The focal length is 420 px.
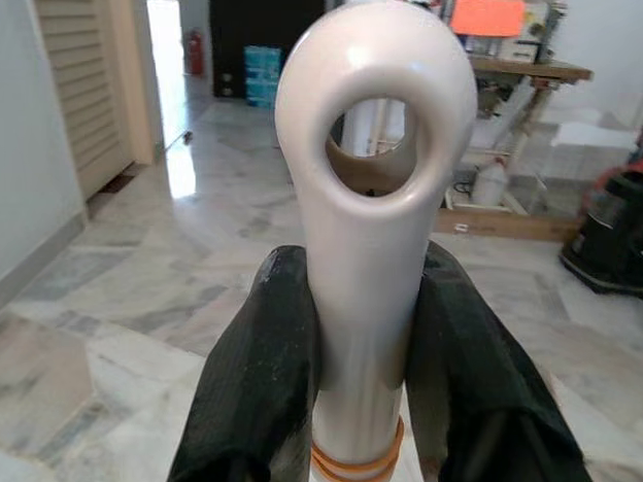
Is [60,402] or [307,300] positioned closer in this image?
[307,300]

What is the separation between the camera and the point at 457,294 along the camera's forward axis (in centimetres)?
7.1

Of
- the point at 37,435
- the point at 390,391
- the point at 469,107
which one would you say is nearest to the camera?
the point at 469,107

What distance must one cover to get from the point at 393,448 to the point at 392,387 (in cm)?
2.5

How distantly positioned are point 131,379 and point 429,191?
1.121m

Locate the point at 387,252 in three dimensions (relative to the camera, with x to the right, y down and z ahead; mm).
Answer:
(10, 2, 65)

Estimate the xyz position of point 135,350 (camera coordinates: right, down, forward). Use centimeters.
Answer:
(-48.6, 28.7, 109.8)

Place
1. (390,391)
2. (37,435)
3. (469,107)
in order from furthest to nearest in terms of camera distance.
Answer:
(37,435) > (390,391) > (469,107)

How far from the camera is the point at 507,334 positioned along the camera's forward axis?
65 mm

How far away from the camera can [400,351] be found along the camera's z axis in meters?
0.080

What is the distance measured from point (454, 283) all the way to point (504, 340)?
14 millimetres

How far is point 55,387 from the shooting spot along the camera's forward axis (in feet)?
3.228

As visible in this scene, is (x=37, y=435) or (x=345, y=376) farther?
(x=37, y=435)

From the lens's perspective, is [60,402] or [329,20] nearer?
[329,20]

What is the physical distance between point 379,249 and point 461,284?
0.063 ft

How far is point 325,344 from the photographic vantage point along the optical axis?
0.079 meters

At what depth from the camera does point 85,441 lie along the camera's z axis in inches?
34.88

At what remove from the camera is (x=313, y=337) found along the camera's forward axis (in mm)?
66

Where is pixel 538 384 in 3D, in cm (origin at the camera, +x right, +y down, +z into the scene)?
(3.3, 2.2, 6.4)

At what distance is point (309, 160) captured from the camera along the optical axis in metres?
0.062

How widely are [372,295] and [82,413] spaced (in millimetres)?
1089

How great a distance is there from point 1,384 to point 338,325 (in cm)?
121.7

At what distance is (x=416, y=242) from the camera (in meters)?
0.066
